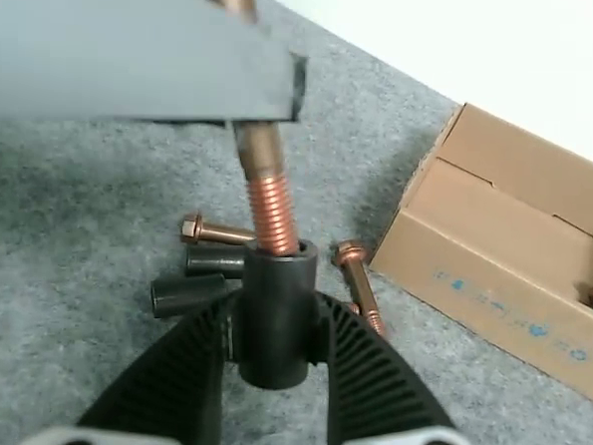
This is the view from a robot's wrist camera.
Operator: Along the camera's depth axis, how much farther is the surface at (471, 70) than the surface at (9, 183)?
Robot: about 18.5 cm
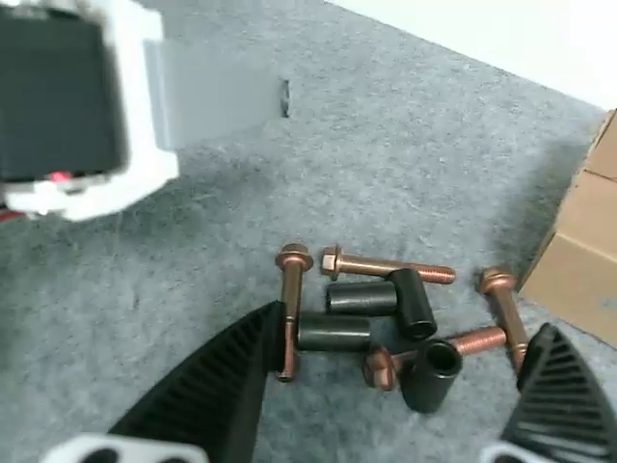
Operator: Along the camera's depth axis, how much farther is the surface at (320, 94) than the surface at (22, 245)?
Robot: about 12.6 cm
